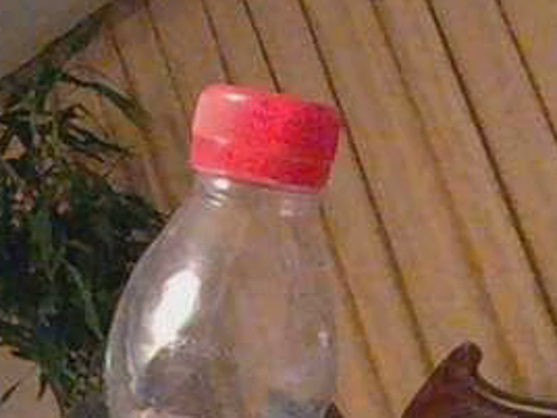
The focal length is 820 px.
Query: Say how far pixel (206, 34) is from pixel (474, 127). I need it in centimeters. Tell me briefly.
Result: The 3D distance between pixel (206, 34) and pixel (474, 127) comes to 95cm.
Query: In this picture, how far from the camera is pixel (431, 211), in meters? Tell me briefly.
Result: The camera is separated from pixel (431, 211) by 2.41m.
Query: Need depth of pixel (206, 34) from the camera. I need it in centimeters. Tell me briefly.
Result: Relative to the camera, pixel (206, 34) sits at a depth of 274cm.
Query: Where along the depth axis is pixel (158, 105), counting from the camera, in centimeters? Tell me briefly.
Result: From the lens, pixel (158, 105) is about 285cm away.
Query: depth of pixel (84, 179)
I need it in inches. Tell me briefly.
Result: Along the camera's viewing axis, pixel (84, 179) is 92in out.
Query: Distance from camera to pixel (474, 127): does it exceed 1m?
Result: yes
